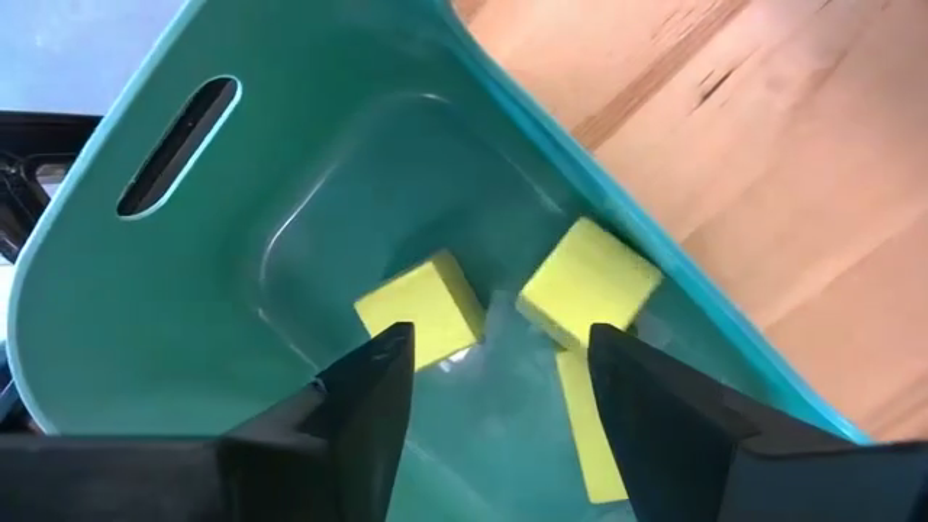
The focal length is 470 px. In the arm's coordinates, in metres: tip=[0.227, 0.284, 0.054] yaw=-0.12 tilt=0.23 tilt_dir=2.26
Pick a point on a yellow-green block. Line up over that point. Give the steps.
Yellow-green block: at (427, 297)
Going straight down, the gripper lands at: (520, 307)
Offset right in the image ≈ -0.029 m
Offset up in the image ≈ 0.003 m
Image right, in the arm's axes = (cos(yaw), sin(yaw)) = (cos(-0.12), sin(-0.12)) = (0.993, -0.120)
Image up, in the arm's axes = (-sin(yaw), cos(yaw)) = (0.120, 0.993)
Move = offset right × image right + offset up × image up = -0.029 × (0.993, -0.120) + 0.003 × (0.120, 0.993) = (-0.028, 0.006) m
New position = tip + move = (0.227, 0.284) + (-0.028, 0.006) = (0.199, 0.290) m
Distance to move = √((-0.028)² + 0.006²) = 0.029 m
Already lined up (within 0.02 m)? 0.029 ≥ 0.02, so no
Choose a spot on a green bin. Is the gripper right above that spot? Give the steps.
Green bin: at (355, 152)
Going straight down, the gripper lands at: (520, 307)
Offset right in the image ≈ -0.060 m
Offset up in the image ≈ 0.047 m
Image right, in the arm's axes = (cos(yaw), sin(yaw)) = (cos(-0.12), sin(-0.12)) = (0.993, -0.120)
Image up, in the arm's axes = (-sin(yaw), cos(yaw)) = (0.120, 0.993)
Move = offset right × image right + offset up × image up = -0.060 × (0.993, -0.120) + 0.047 × (0.120, 0.993) = (-0.054, 0.054) m
New position = tip + move = (0.227, 0.284) + (-0.054, 0.054) = (0.173, 0.338) m
Distance to move = √((-0.054)² + 0.054²) = 0.076 m
Lined up (within 0.02 m)? 0.076 ≥ 0.02, so no
